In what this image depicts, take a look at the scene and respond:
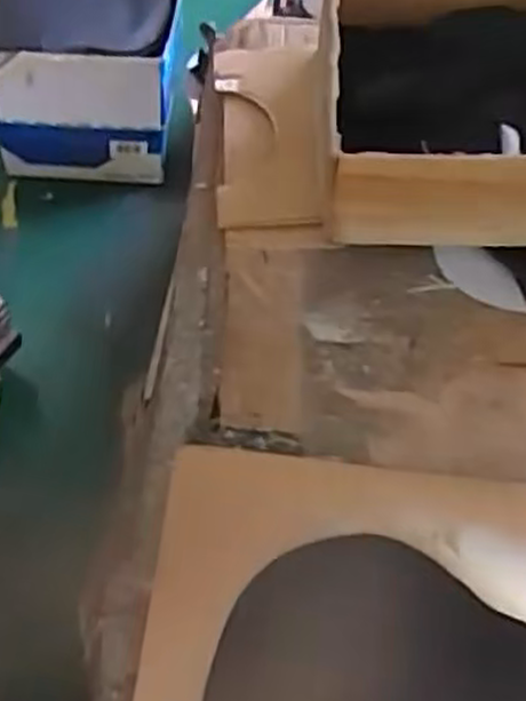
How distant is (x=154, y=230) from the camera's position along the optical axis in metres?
1.852

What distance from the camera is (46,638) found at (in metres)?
1.448

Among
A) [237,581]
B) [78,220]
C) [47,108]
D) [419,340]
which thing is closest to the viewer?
[237,581]

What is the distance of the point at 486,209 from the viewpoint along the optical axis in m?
0.807

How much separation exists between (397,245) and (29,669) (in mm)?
971

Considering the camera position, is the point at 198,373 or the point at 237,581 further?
the point at 198,373

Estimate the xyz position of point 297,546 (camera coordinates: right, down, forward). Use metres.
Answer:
(0.029, 0.164, 0.752)

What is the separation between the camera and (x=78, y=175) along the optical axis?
6.132 feet

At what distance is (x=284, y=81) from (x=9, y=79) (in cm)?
86.8

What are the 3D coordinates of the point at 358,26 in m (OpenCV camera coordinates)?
(0.106, -0.359, 0.963)

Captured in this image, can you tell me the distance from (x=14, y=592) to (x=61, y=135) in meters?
0.880

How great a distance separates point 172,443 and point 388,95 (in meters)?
0.406

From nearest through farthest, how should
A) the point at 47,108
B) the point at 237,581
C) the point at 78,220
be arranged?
the point at 237,581 < the point at 47,108 < the point at 78,220

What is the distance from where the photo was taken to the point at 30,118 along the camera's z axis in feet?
5.572

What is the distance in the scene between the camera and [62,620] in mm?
1469

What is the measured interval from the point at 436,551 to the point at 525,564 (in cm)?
7.3

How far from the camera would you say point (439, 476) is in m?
0.785

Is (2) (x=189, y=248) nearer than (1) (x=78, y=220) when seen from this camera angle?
Yes

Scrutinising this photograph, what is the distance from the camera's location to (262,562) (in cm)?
74.6

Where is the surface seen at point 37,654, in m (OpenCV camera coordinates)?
(-0.366, 0.490, 1.435)

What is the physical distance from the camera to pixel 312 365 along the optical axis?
824 mm

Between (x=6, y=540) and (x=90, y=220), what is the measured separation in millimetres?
730

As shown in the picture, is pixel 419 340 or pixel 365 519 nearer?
pixel 365 519
